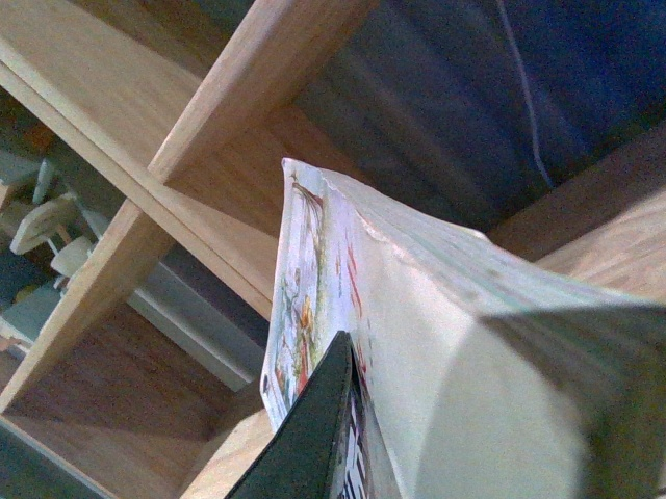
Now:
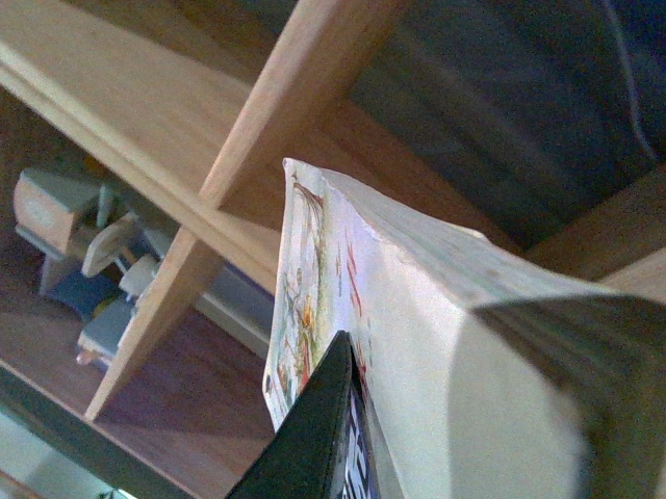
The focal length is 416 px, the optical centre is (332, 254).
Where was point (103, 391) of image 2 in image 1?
[18, 378]
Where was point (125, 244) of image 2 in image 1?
[61, 223]
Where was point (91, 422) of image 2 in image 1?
[0, 415]
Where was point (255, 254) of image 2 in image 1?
[196, 229]
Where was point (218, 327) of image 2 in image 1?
[149, 324]
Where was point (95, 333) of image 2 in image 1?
[14, 318]
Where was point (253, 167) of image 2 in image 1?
[201, 150]
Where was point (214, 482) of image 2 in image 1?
[132, 481]
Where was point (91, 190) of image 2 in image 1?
[29, 165]
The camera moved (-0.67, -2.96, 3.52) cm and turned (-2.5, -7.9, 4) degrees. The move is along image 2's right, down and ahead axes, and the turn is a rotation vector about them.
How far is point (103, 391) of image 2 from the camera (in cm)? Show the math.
Match in image 1: (18, 378)
Lens distortion: small
Corrected for the turn = (18, 378) rotated by (2.5, 7.9, -4) degrees = (111, 366)
Shift in y = 366 - 391 = -25 px
Pixels from centre = 366 - 254 = 112 px
Depth = (focal length * move down - pixels from centre * move ahead) / shift = (416 * (-2.96) - 112 * 3.52) / (-25) = (-1231.36 - 394.24) / (-25) = -1625.6 / (-25) = 65.0 cm
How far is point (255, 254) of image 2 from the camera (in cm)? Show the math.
Match in image 1: (196, 229)
Lens distortion: small
Corrected for the turn = (196, 229) rotated by (2.5, 7.9, -4) degrees = (255, 219)
Shift in y = 219 - 254 = -35 px
Pixels from centre = 219 - 254 = -35 px
Depth = (focal length * move down - pixels from centre * move ahead) / shift = (416 * (-2.96) - (-35) * 3.52) / (-35) = (-1231.36 - (-123.2)) / (-35) = -1108.16 / (-35) = 31.7 cm
